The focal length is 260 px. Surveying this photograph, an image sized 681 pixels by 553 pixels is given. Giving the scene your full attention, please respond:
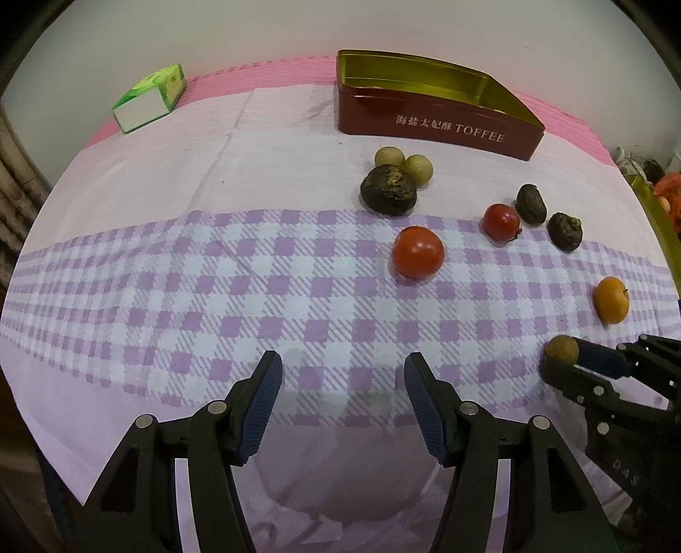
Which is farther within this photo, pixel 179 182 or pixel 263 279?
pixel 179 182

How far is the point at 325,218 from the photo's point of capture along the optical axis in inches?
6.90

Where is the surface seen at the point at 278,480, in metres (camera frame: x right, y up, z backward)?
(-0.033, -0.100, -0.106)

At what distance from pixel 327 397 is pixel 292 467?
1.71 inches

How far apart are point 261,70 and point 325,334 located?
45.3cm

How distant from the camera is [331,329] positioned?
0.143 meters

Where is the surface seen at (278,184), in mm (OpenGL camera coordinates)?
(-50, 80, -189)

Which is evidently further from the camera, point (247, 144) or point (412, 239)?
point (247, 144)

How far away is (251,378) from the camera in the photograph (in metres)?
0.092

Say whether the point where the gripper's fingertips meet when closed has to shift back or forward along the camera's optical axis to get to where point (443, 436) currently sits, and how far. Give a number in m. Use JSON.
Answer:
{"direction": "back", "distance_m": 0.065}

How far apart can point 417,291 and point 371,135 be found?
0.541ft

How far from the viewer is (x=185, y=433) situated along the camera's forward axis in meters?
0.064

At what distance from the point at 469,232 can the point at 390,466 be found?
16.3 cm

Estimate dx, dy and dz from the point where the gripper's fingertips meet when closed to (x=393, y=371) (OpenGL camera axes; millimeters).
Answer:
(28, -10, -3)

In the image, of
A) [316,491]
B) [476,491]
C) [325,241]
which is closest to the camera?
[476,491]

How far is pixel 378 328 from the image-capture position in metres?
0.144

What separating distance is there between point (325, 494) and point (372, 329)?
96 mm

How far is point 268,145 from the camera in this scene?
0.697ft

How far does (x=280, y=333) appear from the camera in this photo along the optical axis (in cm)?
14.1

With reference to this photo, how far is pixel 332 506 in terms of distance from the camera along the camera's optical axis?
0.332 ft

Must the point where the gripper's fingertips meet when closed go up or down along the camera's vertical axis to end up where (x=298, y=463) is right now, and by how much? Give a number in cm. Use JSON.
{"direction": "down", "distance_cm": 5.5}

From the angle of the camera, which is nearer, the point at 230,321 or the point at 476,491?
the point at 476,491

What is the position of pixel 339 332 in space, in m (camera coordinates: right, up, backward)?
(-0.001, -0.024, -0.143)

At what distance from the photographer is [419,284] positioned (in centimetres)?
15.6

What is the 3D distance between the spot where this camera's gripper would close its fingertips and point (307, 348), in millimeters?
20

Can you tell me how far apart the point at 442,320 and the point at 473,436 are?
0.301 ft

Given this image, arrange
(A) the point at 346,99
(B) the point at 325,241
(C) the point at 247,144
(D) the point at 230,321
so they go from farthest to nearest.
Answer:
(C) the point at 247,144 → (A) the point at 346,99 → (B) the point at 325,241 → (D) the point at 230,321
